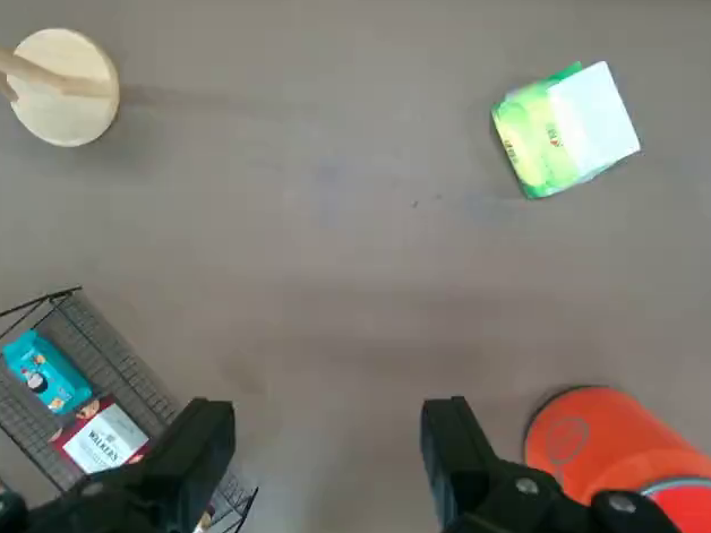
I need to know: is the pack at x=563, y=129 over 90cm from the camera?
nope
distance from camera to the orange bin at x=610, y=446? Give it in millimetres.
472mm
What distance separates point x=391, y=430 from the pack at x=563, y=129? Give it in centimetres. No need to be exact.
46cm
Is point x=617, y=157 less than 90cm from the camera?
yep
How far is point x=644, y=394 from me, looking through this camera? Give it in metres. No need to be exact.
0.60m
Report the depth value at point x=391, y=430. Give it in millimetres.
629mm
